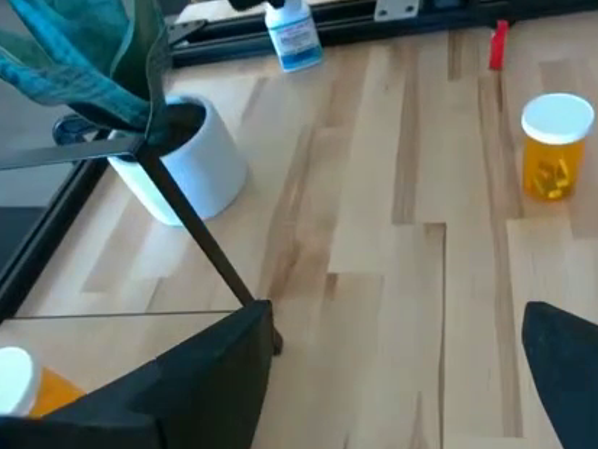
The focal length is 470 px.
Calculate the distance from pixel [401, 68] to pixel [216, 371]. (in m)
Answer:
It comes to 0.472 meters.
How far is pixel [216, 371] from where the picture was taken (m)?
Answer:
Approximately 0.075 meters.
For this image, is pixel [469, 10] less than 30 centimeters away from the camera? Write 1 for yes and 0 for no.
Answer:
0
